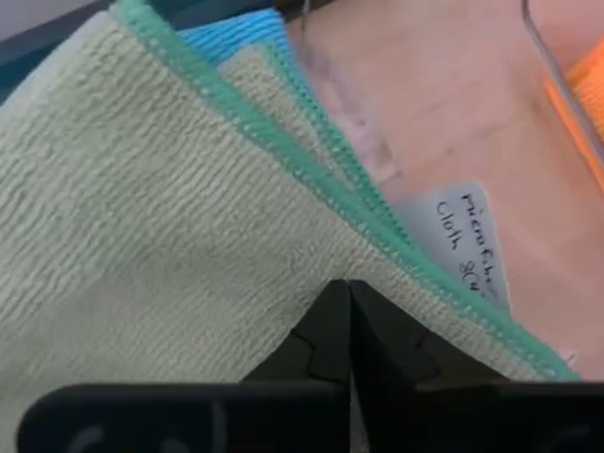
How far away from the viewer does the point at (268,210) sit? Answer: Around 9.9cm.
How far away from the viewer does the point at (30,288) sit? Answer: Around 9.4cm.
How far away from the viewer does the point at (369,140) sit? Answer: Around 13.5cm.
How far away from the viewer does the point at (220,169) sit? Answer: Around 9.5cm.
